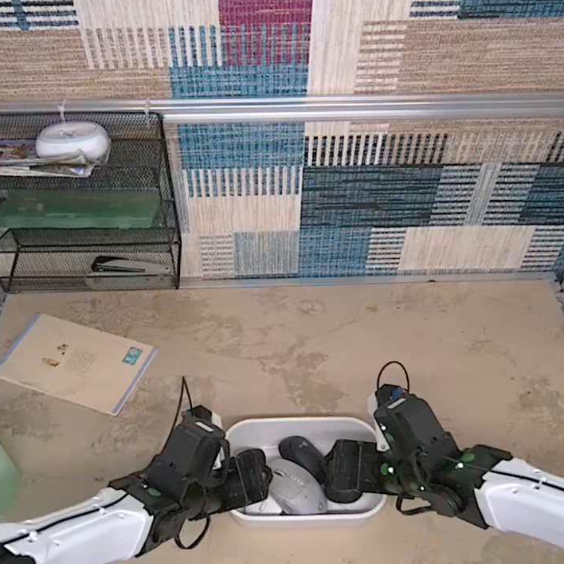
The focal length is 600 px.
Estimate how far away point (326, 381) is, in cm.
107.7
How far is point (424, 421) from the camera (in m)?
0.696
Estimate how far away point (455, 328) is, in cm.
116.2
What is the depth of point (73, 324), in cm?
116.0
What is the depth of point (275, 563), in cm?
87.9
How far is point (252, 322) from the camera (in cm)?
116.9
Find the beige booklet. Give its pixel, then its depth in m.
(84, 366), 1.097 m
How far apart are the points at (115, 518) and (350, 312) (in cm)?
71.2
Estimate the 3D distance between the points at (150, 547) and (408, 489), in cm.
31.4
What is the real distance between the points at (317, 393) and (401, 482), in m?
0.337
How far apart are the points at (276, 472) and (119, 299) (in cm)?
51.4
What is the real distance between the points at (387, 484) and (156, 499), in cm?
30.0
